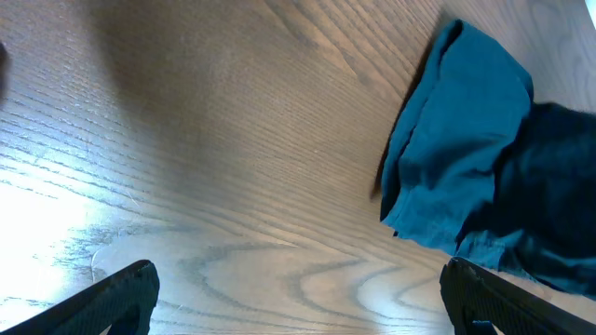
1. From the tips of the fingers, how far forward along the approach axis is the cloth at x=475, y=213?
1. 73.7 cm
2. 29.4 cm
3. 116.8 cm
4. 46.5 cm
2
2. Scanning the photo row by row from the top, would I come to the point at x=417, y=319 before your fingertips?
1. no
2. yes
1
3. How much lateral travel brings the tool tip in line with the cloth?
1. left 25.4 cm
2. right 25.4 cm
2
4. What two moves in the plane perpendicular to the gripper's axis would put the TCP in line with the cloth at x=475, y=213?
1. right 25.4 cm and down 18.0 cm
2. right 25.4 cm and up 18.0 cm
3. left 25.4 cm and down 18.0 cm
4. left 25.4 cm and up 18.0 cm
1
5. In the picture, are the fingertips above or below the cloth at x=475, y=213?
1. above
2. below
2
